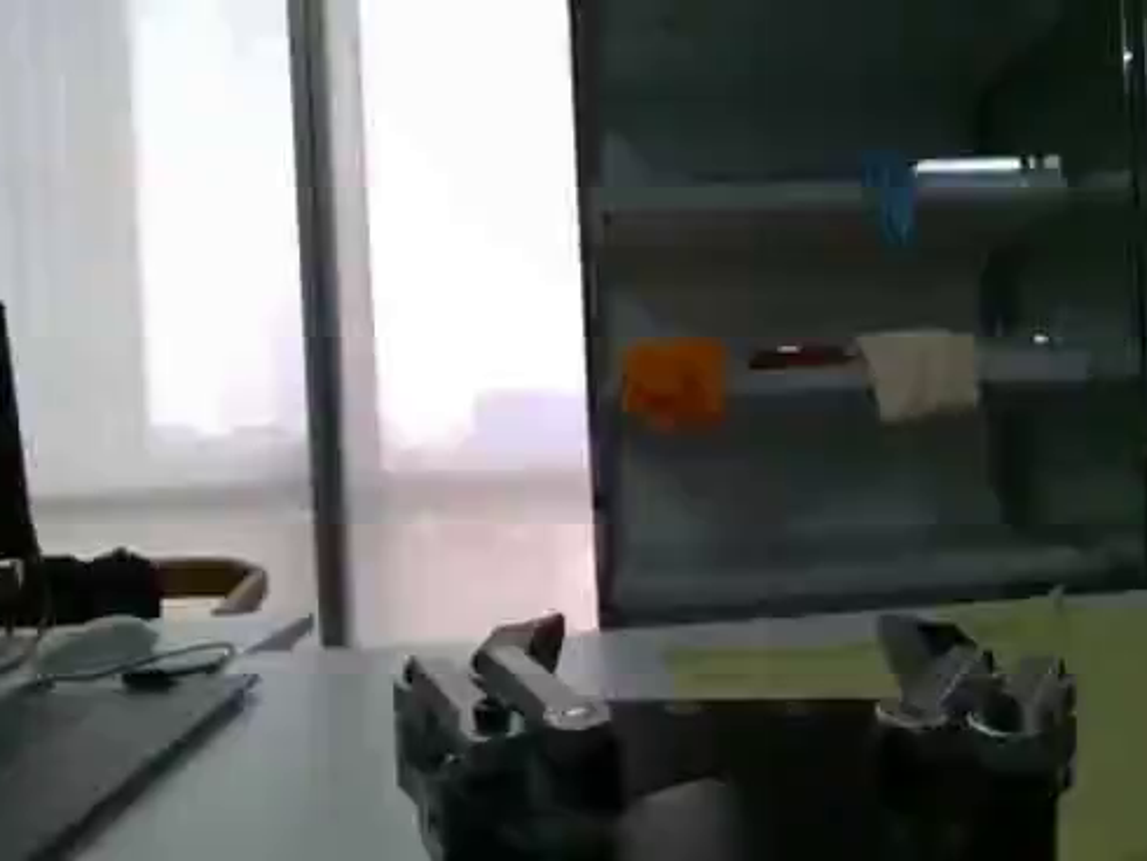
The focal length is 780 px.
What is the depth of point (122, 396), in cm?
188.9
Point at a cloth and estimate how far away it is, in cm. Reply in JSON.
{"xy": [921, 363], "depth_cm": 137.8}
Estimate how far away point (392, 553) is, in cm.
189.1
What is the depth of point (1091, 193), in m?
1.391
